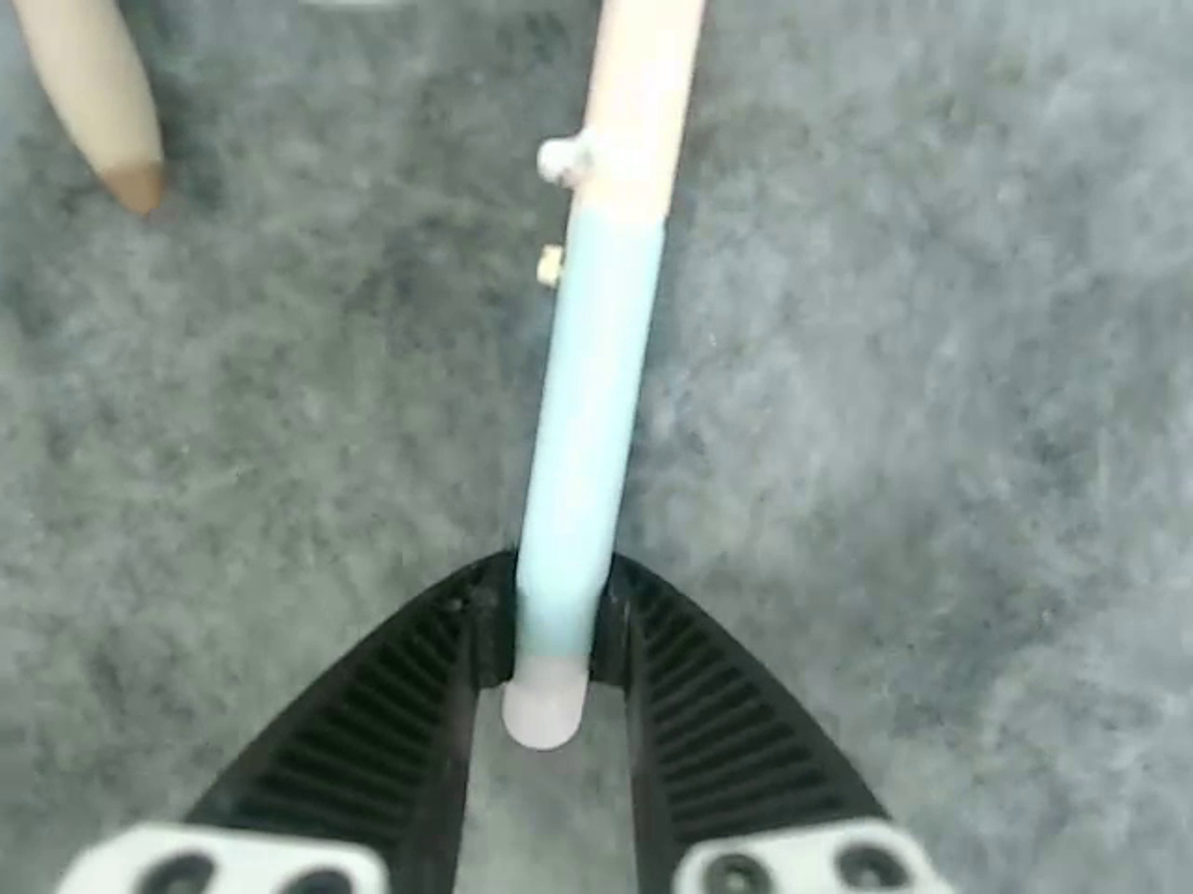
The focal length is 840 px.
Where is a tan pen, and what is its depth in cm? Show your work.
Position in the image: (92, 92)
Edge pixels: (58, 115), (147, 81)
Apparent span = √((147 - 58)² + (115 - 81)²) = 95 px
Actual span ≈ 1.1 cm
Depth = focal length × actual span / apparent span = 840 × 1.1 / 95 = 9.7 cm
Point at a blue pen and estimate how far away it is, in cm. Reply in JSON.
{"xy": [588, 429], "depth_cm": 10.5}
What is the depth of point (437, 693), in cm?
9.7
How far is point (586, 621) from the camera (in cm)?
11.4
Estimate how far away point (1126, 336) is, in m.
0.120
